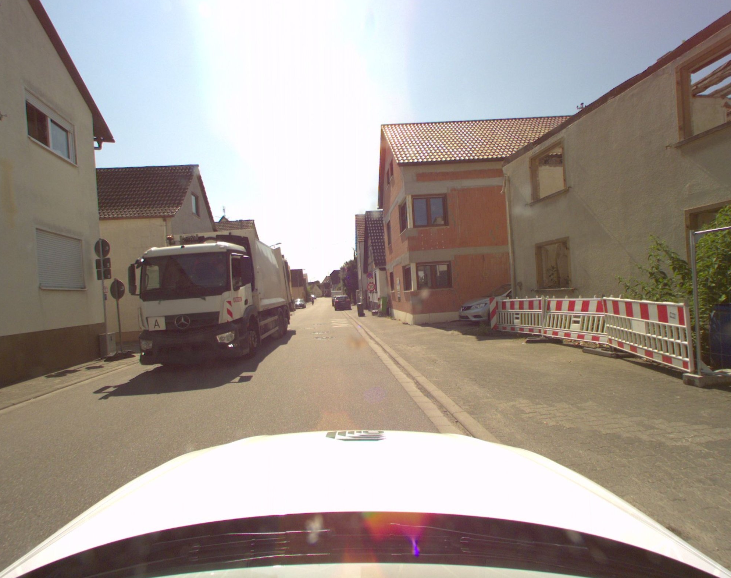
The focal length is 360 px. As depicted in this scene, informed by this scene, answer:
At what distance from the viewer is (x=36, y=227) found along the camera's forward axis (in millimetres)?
8658

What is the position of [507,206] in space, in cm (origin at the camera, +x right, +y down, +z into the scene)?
(463, -265, 1201)

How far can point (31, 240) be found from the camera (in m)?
8.42

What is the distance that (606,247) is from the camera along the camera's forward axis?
27.5 ft

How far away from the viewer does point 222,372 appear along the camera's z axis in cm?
748

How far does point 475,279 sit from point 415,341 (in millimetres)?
6441

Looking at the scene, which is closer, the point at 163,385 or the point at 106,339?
the point at 163,385

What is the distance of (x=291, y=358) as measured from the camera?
9.01m

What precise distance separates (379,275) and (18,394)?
19.8 meters

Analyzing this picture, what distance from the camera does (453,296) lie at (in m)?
16.1

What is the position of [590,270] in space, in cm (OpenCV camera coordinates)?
(541, -43, 887)

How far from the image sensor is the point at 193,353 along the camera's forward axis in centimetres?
836

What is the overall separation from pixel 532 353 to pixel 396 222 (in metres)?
12.0

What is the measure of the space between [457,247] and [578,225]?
23.2 feet

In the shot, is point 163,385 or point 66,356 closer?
point 163,385

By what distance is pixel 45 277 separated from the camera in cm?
891

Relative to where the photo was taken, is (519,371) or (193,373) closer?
(519,371)

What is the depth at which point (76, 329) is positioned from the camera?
1001cm

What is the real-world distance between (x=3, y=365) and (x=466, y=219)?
625 inches

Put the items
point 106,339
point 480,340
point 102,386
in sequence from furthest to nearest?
point 106,339, point 480,340, point 102,386

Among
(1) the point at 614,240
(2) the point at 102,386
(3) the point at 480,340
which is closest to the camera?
(2) the point at 102,386

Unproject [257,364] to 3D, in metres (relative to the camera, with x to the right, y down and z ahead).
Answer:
(-2.57, 1.76, 8.29)

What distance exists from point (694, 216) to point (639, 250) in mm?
1108
